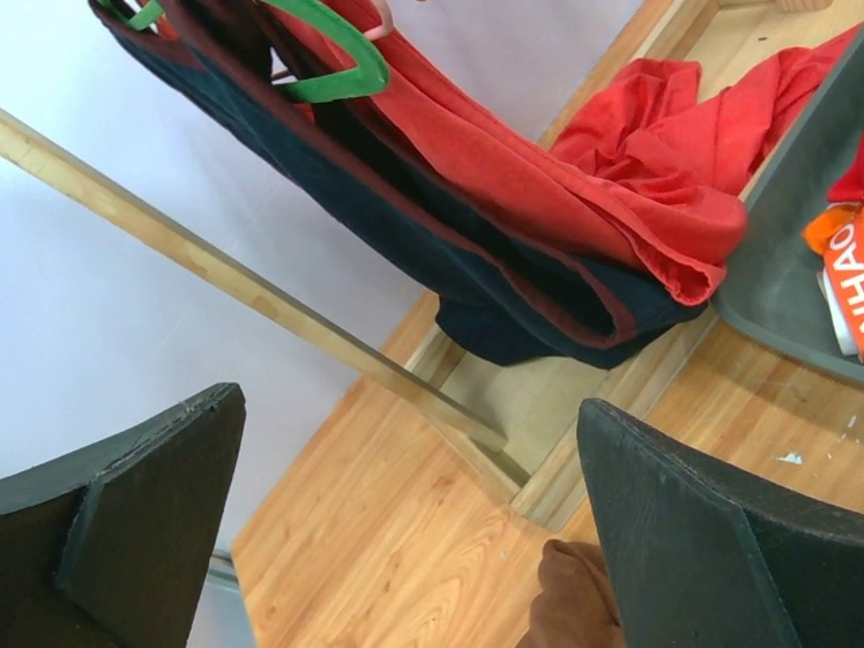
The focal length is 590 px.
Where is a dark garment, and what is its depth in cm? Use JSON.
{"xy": [533, 304], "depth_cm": 32.8}
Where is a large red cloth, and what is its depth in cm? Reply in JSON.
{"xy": [625, 196], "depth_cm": 32.1}
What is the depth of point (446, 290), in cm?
45.0
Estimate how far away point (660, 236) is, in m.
0.338
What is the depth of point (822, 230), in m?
0.415
